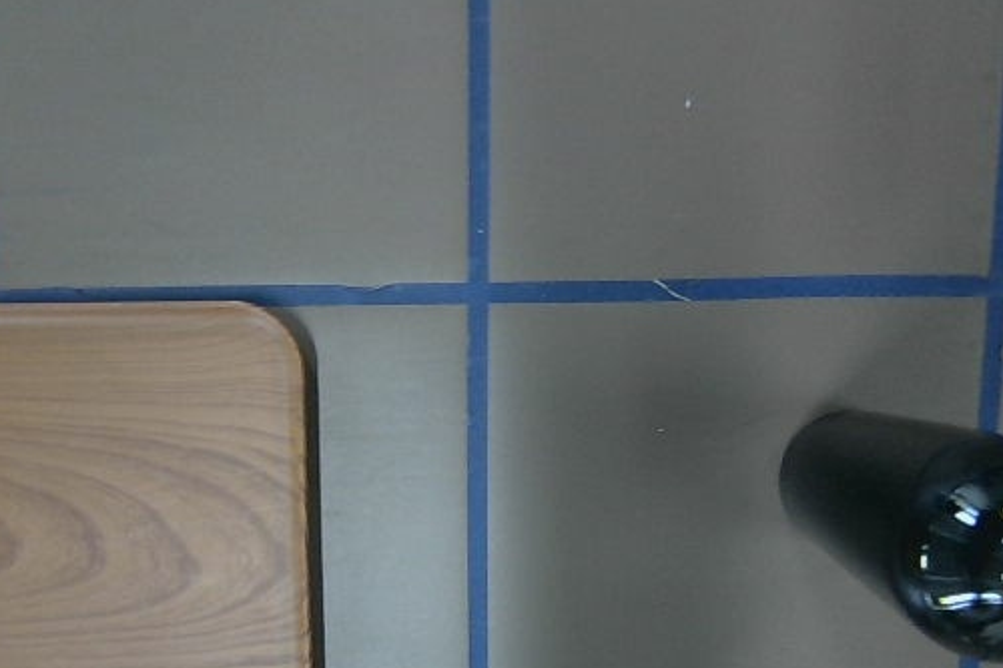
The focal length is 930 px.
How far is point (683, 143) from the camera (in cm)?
42.9
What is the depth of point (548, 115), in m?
0.430
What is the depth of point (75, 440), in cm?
45.7
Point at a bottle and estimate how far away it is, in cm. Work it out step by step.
Position in the image: (993, 536)
Edges: (944, 642), (978, 432)
Span in the image = √((978 − 944)² + (642 − 432)²) = 213 px
Real span ≈ 7.0 cm
Depth = focal length × real span / span in the image = 930 × 7.0 / 213 = 30.6 cm
